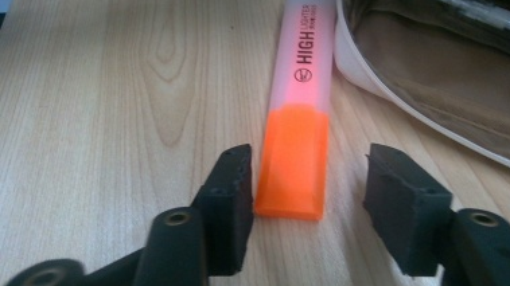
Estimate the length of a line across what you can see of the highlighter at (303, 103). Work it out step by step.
Physical size ≈ 2.5 cm
Edges: (270, 101), (328, 105)
Apparent size = √((328 - 270)² + (105 - 101)²) = 58 px
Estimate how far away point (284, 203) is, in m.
0.103
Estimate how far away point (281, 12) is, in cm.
16.3
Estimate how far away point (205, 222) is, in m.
0.071
